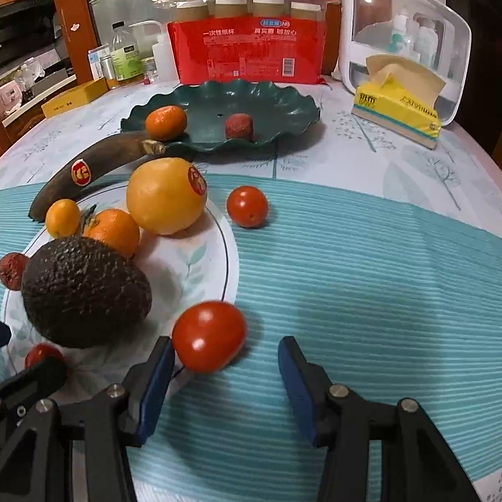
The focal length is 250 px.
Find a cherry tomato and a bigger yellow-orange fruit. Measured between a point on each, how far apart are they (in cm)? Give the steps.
Cherry tomato: at (209, 332), depth ≈ 10.7 cm
Bigger yellow-orange fruit: at (166, 190), depth ≈ 14.0 cm
Gap across the image ≈ 8.0 cm
Depth gap = 14.0 - 10.7 = 3.3 cm
Distance = √(gap across the image² + depth gap²) = √(8.0² + 3.3²) = 8.7 cm
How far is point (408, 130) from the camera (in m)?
0.241
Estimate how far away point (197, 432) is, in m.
0.107
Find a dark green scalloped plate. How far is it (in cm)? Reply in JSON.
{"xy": [278, 112], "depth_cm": 26.6}
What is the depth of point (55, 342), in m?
0.105
